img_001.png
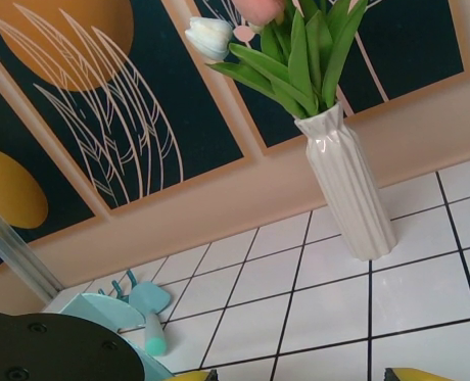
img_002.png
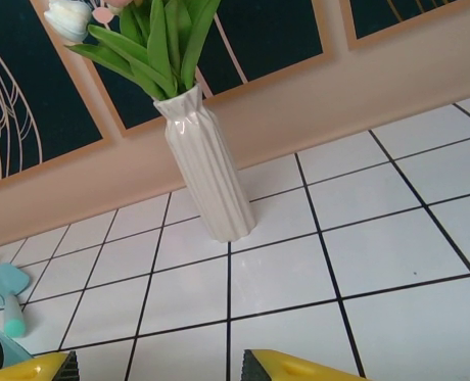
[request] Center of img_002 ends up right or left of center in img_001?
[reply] right
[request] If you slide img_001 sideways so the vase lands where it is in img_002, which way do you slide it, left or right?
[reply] left
